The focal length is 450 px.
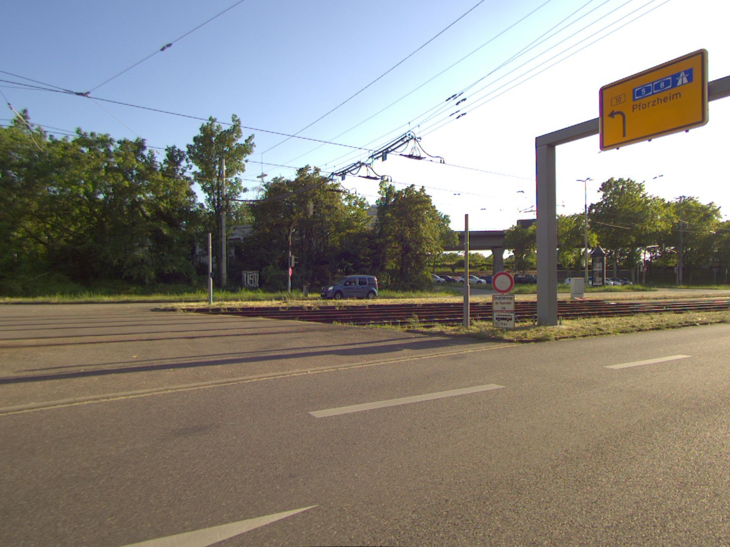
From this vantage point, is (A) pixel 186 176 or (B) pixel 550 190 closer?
(B) pixel 550 190

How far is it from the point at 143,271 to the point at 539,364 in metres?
30.5

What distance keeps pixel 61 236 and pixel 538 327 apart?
34412mm

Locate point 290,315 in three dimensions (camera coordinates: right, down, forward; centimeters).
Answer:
(-286, 153, 1704)

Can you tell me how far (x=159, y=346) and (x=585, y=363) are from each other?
8285mm

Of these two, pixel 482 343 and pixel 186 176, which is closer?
pixel 482 343

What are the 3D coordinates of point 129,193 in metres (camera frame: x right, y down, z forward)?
(-17.13, -5.56, 32.30)

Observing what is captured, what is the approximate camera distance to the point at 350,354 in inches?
354

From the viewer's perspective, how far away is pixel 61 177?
1125 inches

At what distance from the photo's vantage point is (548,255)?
47.3 feet

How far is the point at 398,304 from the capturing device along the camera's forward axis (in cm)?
2353

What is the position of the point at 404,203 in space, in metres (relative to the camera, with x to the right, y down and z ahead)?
(4.15, -7.22, 48.10)

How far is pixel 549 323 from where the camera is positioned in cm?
1403

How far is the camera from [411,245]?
47.0 metres

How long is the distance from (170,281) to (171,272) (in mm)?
5092

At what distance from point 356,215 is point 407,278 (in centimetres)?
1456

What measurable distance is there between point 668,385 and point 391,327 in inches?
294

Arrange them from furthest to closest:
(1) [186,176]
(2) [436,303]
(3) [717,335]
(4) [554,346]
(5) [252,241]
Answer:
(5) [252,241]
(1) [186,176]
(2) [436,303]
(3) [717,335]
(4) [554,346]

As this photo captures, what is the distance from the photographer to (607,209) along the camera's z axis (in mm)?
75806

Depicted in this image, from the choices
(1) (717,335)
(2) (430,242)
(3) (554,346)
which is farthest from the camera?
(2) (430,242)

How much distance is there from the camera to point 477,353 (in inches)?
365

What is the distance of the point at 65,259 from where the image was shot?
38.5m
